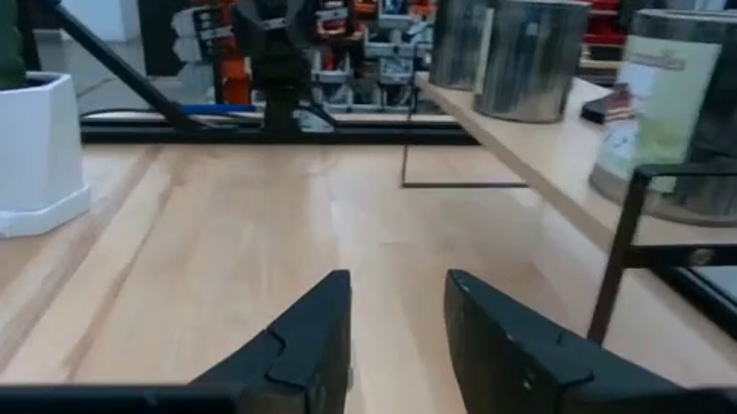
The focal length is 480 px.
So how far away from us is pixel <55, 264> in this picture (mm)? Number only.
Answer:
415
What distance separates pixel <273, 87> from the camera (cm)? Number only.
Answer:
71.5
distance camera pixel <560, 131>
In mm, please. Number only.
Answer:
367
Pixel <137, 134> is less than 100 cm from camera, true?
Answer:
yes
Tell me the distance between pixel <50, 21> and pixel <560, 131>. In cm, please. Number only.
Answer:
65.9
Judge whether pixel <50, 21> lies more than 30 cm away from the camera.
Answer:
yes
